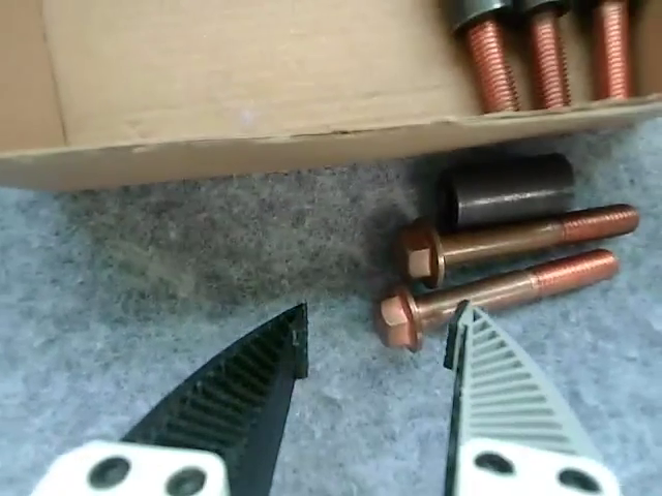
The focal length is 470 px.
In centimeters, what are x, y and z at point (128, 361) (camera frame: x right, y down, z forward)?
(-5.7, 3.2, 13.1)

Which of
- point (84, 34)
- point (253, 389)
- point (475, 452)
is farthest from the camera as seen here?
point (84, 34)

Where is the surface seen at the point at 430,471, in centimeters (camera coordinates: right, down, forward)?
(2.9, 6.6, 13.7)

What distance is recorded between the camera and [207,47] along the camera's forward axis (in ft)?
0.431

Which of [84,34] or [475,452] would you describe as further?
[84,34]

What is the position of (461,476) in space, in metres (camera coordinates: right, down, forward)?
(0.020, 0.035, 0.071)

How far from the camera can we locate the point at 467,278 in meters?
0.137

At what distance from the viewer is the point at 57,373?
130 mm

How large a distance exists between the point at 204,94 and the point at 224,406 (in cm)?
8.5

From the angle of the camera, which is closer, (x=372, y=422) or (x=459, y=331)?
(x=459, y=331)

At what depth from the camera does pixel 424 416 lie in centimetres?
13.7

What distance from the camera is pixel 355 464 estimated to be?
0.136 meters

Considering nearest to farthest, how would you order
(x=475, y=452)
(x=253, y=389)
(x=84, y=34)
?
(x=475, y=452), (x=253, y=389), (x=84, y=34)

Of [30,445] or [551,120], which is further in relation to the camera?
[30,445]

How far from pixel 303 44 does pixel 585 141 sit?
0.289ft

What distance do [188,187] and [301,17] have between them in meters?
0.058

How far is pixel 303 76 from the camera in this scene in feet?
0.436

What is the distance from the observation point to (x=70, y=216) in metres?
0.130

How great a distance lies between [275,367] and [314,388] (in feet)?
0.111

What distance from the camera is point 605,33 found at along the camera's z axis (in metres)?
0.130

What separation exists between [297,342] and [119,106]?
82 mm

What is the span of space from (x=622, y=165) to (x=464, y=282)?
5.9 centimetres

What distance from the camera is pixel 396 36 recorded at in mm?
135
